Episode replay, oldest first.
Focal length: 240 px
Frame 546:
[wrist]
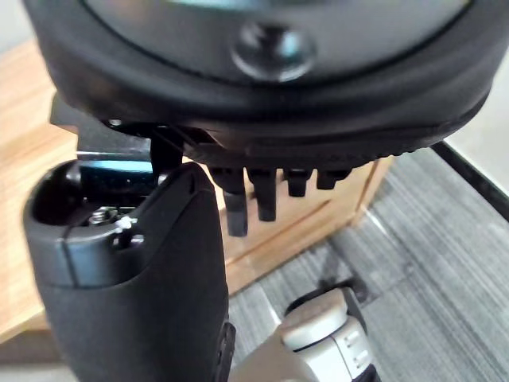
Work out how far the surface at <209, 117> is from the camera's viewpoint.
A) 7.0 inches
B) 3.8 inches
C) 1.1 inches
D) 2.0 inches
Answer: D
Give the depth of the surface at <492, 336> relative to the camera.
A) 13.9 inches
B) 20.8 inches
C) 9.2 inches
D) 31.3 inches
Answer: B
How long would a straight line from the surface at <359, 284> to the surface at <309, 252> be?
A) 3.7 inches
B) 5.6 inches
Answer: B
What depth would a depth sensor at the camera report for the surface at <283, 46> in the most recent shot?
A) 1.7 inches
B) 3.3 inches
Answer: A
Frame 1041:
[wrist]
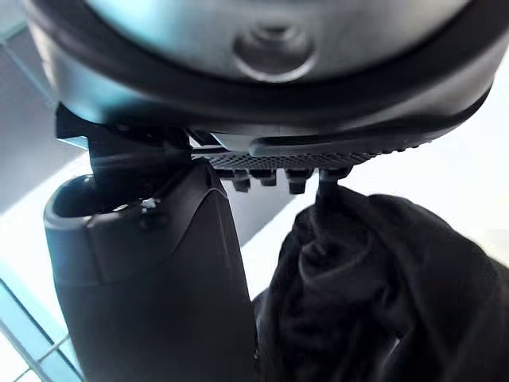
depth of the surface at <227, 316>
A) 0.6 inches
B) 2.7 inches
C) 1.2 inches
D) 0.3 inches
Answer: B
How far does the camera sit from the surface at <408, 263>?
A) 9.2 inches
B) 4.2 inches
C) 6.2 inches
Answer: B
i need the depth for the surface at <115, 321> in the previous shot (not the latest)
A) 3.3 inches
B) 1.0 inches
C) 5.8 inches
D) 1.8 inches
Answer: D
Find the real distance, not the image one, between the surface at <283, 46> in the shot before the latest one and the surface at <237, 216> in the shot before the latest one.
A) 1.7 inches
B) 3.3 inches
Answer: B
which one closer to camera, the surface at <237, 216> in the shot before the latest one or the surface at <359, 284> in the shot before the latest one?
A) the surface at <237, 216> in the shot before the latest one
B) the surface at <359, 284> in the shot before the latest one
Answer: A
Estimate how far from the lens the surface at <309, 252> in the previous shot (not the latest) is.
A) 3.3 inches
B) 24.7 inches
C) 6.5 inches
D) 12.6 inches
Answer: B
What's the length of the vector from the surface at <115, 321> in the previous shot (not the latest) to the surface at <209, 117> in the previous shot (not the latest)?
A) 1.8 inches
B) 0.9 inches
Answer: A
